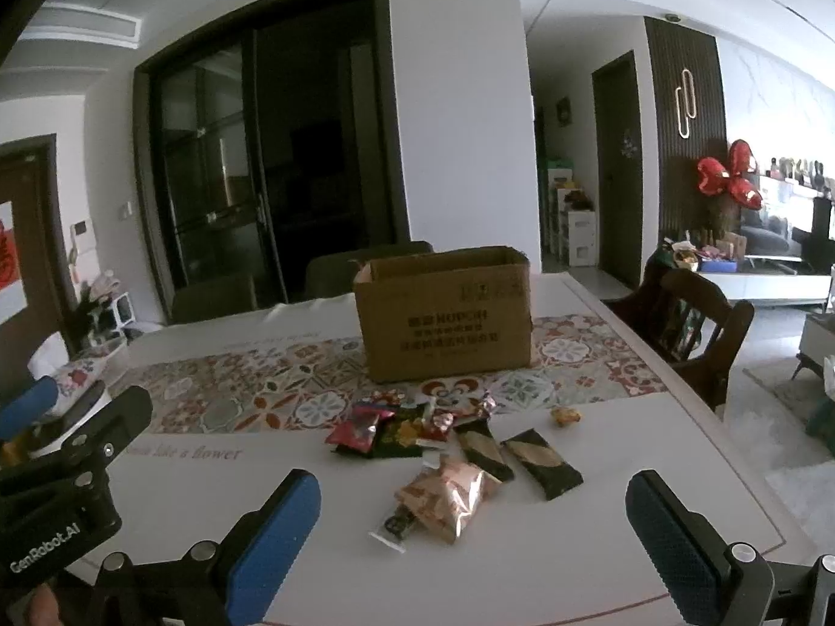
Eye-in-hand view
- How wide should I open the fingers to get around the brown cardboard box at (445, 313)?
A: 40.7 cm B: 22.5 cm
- B: 22.5 cm
